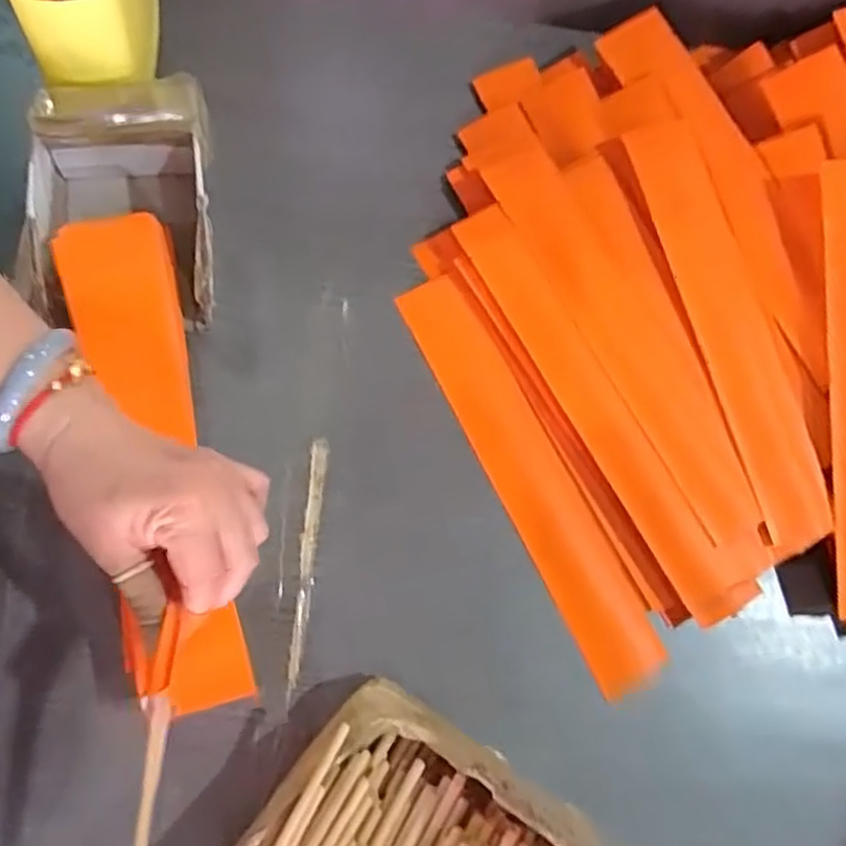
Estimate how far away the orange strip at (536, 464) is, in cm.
46.6
